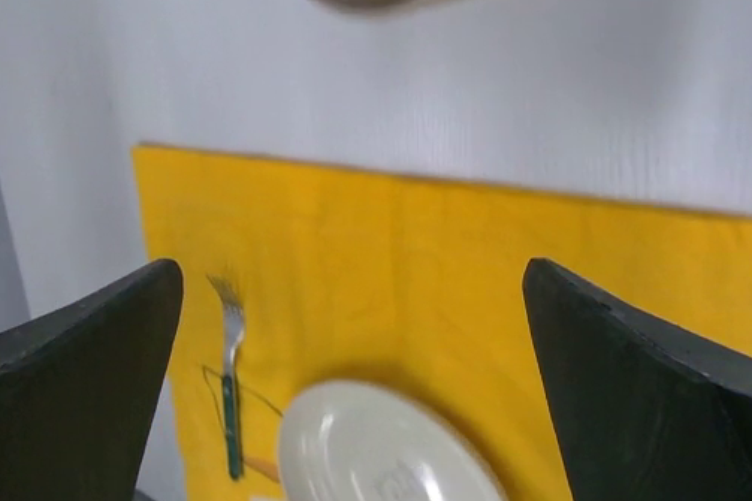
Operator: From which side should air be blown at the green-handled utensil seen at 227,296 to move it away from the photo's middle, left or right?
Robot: right
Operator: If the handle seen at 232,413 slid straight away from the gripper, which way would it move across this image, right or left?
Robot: left
